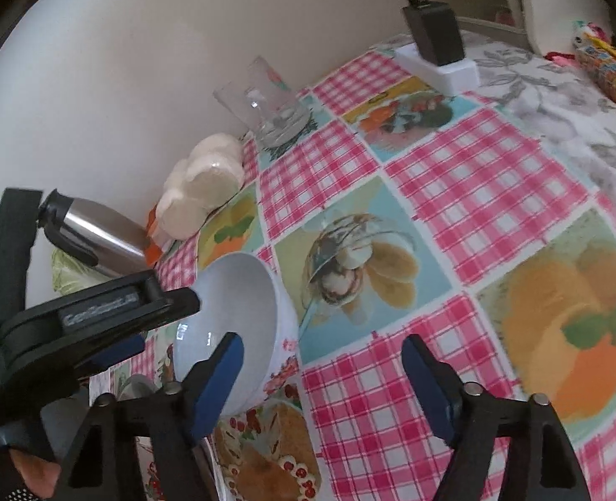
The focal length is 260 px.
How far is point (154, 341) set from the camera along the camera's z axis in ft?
1.037

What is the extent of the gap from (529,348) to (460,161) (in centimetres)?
14.1

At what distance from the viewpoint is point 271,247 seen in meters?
0.242

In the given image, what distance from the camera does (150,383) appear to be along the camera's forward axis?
0.172 metres

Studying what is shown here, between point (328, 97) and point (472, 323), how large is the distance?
33.9 centimetres

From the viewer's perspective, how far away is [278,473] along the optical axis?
136 mm

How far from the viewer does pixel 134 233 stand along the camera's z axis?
0.415 m

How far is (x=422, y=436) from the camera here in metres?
0.104

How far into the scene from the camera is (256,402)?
0.397 feet

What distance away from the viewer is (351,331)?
160 mm

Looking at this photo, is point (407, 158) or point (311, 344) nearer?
point (311, 344)

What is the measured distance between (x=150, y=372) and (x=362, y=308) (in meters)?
0.327

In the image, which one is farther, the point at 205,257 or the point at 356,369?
the point at 205,257

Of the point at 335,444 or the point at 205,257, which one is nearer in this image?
the point at 335,444

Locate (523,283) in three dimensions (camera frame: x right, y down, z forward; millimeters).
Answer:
(121, 16, 108)

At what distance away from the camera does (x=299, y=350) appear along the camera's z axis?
0.176 meters

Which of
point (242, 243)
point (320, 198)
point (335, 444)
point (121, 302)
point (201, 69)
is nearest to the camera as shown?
point (121, 302)

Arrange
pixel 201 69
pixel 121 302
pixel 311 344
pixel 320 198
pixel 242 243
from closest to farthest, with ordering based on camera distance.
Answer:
pixel 121 302 < pixel 311 344 < pixel 320 198 < pixel 242 243 < pixel 201 69

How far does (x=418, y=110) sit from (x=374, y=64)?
165 millimetres

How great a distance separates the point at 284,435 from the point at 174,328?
0.216 m

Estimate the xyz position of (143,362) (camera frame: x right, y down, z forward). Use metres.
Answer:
(-0.265, 0.172, 0.322)

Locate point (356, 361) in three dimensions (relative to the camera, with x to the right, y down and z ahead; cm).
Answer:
(3.0, 6.9, 14.9)

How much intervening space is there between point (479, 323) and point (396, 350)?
52mm
